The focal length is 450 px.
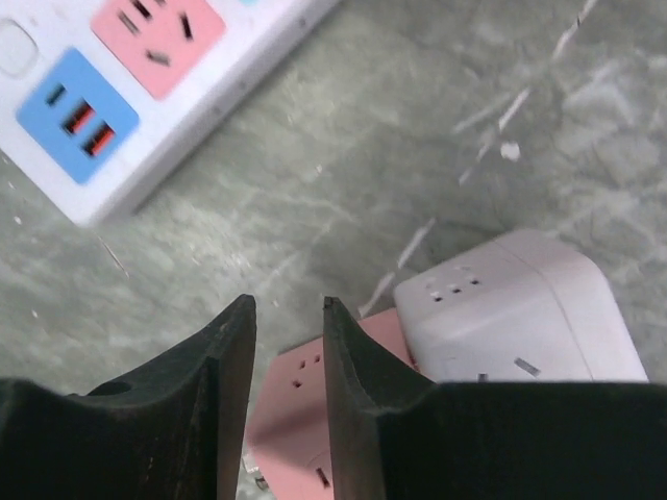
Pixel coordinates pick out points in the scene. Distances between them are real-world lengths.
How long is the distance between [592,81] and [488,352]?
0.110 m

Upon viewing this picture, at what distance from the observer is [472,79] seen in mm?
170

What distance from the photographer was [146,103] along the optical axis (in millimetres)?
147

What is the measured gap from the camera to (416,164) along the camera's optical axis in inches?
6.99

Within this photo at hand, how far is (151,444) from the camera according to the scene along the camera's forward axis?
0.050 m

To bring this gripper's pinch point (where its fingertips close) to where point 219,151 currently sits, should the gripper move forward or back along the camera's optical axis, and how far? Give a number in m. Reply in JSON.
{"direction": "forward", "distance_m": 0.031}

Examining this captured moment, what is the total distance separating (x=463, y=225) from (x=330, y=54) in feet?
0.274

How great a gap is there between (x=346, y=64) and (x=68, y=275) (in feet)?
0.496

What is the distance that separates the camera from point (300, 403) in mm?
142

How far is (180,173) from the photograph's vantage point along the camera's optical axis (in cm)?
18.3

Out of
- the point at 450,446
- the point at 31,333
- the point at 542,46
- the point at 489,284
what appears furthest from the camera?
the point at 31,333

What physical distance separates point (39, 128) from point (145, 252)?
6.3 cm

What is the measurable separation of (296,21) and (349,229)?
79 millimetres

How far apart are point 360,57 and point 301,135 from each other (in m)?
0.036

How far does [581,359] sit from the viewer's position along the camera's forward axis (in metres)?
0.128

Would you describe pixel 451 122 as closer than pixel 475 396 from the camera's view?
No

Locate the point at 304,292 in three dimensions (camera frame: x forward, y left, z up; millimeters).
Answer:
(192, 12, -18)

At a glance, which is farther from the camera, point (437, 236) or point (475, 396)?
point (437, 236)

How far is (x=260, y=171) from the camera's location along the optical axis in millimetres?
181

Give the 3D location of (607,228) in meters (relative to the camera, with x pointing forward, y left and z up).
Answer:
(0.180, -0.105, 0.008)

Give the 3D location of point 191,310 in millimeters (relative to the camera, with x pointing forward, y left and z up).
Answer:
(197, 63, -27)

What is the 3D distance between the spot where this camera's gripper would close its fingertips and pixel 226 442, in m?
0.058

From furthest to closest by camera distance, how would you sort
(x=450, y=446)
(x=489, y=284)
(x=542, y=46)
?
(x=542, y=46)
(x=489, y=284)
(x=450, y=446)

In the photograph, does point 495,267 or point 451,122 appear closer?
point 495,267

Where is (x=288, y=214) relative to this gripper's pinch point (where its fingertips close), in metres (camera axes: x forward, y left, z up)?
(0.036, 0.004, 0.033)

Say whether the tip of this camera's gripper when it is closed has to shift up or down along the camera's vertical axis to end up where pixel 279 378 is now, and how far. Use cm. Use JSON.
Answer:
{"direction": "down", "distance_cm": 3.0}

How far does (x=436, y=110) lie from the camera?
17.3cm
